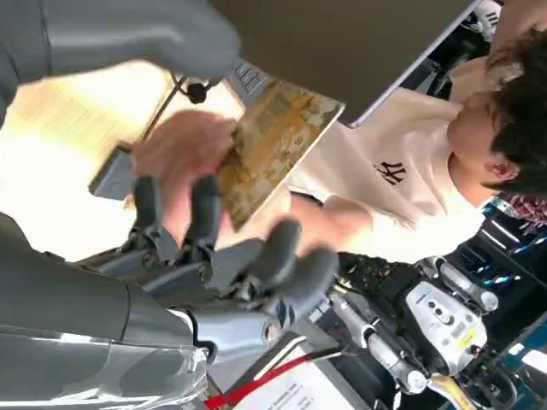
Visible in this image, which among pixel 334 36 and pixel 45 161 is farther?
pixel 45 161

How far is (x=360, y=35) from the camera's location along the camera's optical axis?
0.863ft

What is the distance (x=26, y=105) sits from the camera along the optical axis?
32.3 cm

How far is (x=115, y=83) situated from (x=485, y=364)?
6.531 feet

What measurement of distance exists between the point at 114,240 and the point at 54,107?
26.8cm

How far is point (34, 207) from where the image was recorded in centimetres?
40.9

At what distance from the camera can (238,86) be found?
1.628ft

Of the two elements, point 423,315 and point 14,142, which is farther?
point 423,315

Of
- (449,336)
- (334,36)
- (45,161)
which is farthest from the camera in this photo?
(449,336)

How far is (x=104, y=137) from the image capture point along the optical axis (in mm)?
416

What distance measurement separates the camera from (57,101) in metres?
0.343

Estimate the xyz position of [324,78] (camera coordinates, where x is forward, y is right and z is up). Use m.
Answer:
(0.263, 0.035, 0.089)

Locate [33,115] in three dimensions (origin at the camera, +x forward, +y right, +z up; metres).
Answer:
(0.335, -0.229, 0.086)

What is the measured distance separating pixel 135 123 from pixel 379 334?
1.719 meters

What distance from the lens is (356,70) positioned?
251 mm

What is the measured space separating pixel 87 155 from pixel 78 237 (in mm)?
146

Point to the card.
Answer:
[270,145]

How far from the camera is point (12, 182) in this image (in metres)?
0.365
